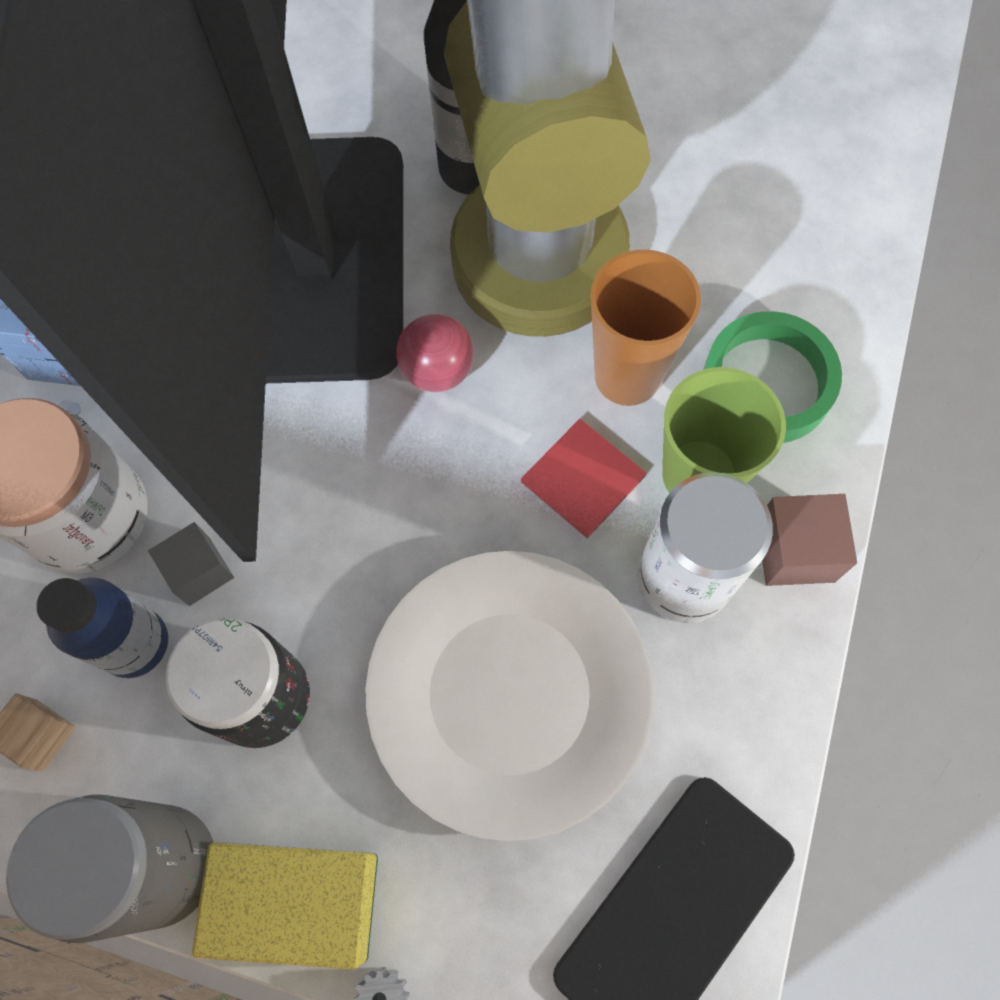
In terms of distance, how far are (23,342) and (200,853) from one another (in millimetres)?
368

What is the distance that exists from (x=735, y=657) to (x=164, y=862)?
1.242 feet

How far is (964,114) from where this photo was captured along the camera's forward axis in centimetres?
193.0

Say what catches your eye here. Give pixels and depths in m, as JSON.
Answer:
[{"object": "plate", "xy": [509, 695], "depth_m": 0.664}, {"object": "phone", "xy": [678, 903], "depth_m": 0.615}]

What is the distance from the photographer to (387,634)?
66.4 cm

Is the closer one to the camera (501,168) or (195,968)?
(501,168)

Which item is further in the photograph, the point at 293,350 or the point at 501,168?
the point at 293,350

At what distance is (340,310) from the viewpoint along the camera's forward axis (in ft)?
2.493

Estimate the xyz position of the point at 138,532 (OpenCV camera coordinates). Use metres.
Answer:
(-0.255, 0.023, 0.702)

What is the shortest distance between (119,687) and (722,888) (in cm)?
41.7

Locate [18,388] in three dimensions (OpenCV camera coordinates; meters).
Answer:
(-0.365, -0.084, 0.753)

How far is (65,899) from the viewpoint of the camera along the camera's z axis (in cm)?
50.2

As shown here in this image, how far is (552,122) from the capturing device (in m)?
0.553

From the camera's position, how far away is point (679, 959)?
0.604 m

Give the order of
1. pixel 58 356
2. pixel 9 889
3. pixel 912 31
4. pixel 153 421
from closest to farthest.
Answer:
pixel 58 356 → pixel 153 421 → pixel 9 889 → pixel 912 31

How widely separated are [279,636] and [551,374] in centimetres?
27.6

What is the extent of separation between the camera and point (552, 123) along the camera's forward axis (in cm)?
55.3

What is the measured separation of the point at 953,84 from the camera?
32.90 inches
